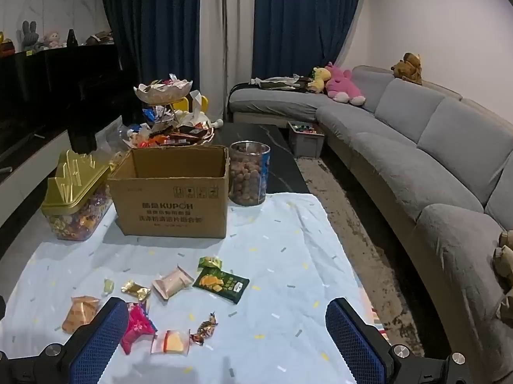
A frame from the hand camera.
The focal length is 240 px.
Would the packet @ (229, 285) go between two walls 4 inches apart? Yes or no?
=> yes
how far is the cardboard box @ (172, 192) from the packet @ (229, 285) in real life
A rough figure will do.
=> about 8 inches
